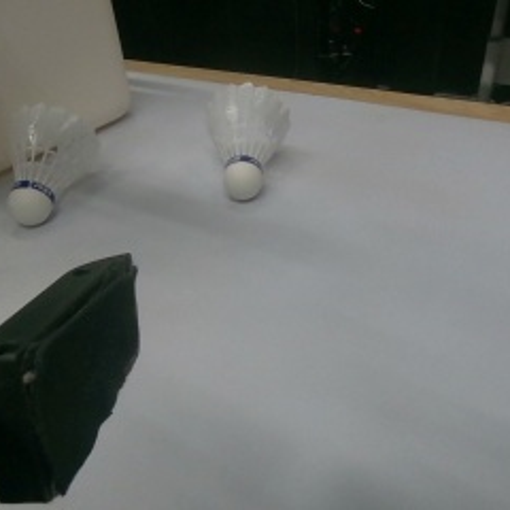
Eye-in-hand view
The white feathered shuttlecock near (247, 111) has a width of 49 mm.
